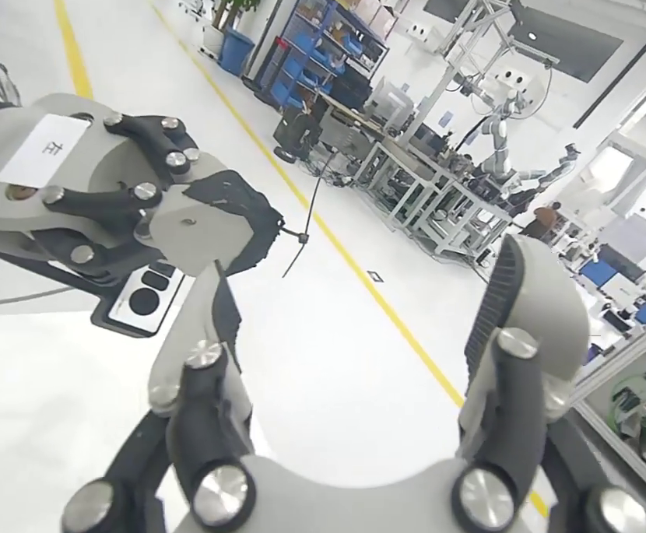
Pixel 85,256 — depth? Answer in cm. Around 15.0 cm.
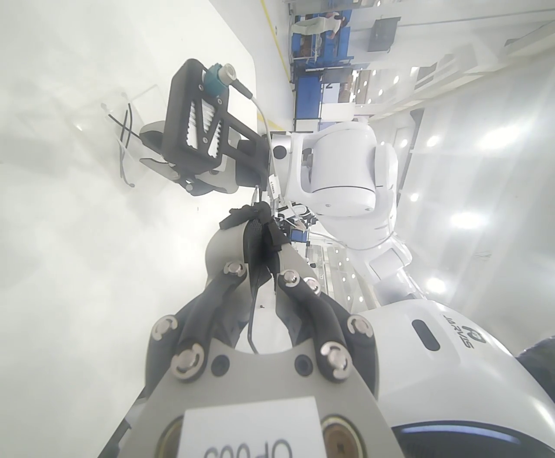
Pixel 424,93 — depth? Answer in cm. Around 445.7 cm.
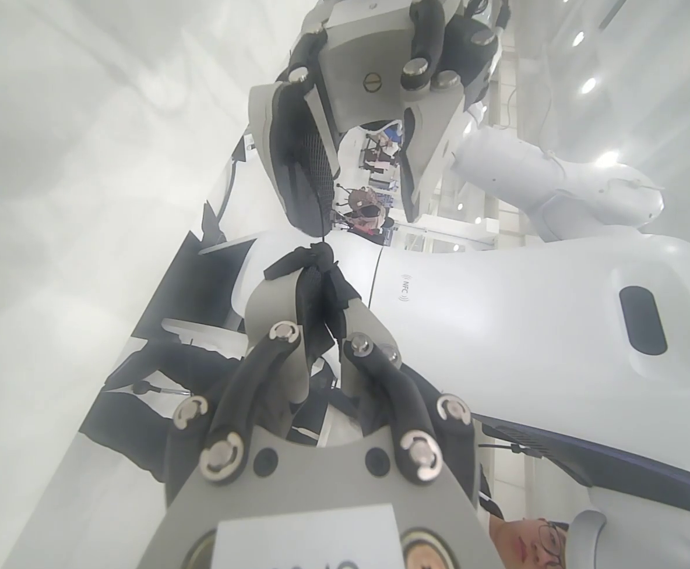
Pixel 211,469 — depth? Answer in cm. Around 5.6 cm.
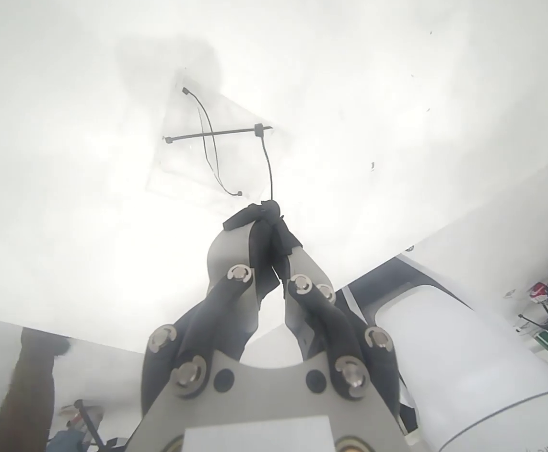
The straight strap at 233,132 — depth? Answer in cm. Around 20.3 cm.
